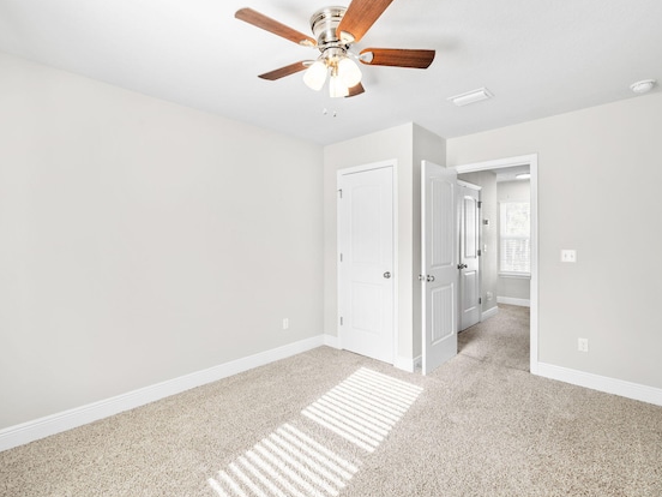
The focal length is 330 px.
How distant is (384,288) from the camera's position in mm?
3524

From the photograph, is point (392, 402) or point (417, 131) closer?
point (392, 402)

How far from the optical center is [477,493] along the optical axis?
5.56 feet

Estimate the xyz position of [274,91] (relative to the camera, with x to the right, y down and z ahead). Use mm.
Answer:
(-443, -1221, 2559)

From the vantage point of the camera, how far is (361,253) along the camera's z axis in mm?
3738

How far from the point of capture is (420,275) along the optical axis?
10.8 ft

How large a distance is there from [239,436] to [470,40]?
2.87 metres

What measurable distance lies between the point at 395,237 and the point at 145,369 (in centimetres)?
254

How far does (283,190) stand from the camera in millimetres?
3649

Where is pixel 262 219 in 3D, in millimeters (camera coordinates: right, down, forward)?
(-721, -309, 3441)

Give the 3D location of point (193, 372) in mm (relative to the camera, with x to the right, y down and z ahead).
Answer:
(-1230, 1112, 2955)

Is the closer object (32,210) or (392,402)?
(32,210)

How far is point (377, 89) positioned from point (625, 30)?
145 cm

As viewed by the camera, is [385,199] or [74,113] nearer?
[74,113]

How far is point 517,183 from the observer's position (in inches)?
263

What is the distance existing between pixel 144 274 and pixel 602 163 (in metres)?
3.98

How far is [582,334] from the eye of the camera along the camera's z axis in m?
2.96

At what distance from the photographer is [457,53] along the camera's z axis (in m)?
2.02

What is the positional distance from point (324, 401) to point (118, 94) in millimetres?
2898

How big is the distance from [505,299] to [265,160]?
5.72 metres

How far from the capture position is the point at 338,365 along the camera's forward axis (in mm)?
3444
